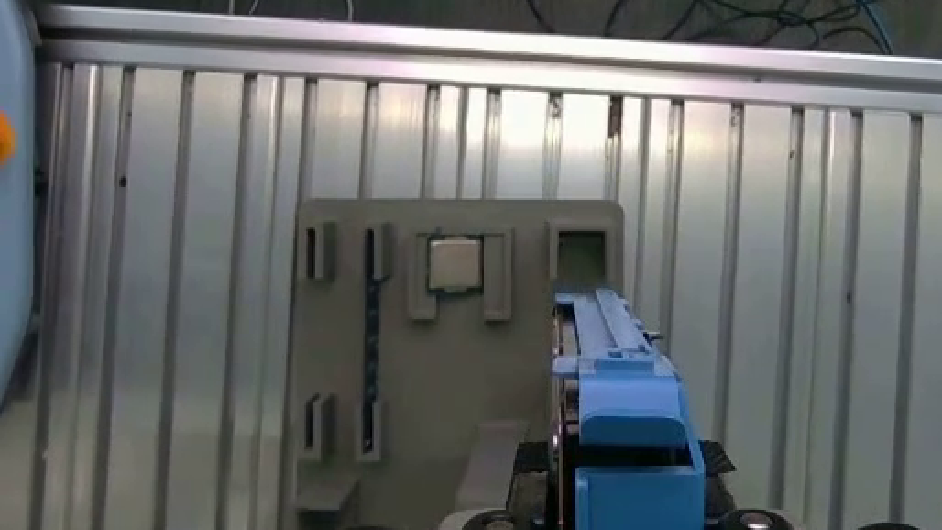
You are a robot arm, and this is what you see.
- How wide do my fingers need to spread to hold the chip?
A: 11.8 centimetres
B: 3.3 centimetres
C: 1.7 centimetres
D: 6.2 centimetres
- B
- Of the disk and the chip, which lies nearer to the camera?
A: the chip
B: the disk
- B
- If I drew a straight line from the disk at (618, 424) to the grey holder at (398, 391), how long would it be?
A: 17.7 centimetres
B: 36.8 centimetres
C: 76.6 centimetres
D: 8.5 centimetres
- B
